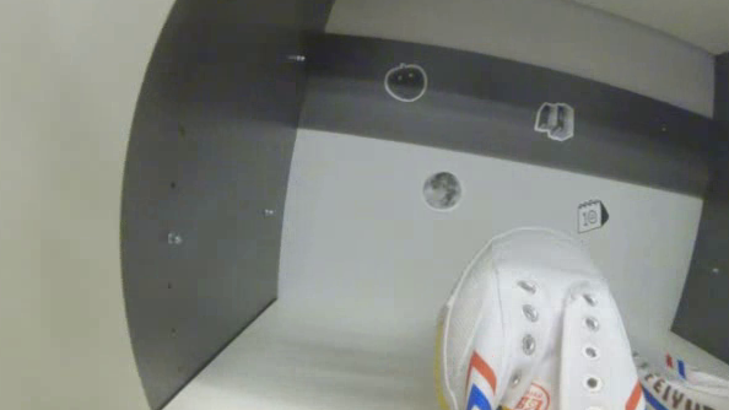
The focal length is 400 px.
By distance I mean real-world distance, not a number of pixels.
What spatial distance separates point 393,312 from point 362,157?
146mm

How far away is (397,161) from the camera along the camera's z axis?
0.977ft

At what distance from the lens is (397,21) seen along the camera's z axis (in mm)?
278

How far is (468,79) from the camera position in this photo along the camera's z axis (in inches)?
11.07

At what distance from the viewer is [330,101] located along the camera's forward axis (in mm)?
290

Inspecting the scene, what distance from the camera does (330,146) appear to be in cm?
29.8

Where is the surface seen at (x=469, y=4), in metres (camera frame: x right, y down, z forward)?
(0.073, -0.186, 0.272)

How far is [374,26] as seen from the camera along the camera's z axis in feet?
0.918

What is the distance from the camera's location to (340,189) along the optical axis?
0.998 feet

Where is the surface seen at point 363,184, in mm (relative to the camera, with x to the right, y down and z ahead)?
(-1, -18, 303)

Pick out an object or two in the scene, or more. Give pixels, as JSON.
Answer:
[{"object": "white canvas shoe", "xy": [546, 345]}]

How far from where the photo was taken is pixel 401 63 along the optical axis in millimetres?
282
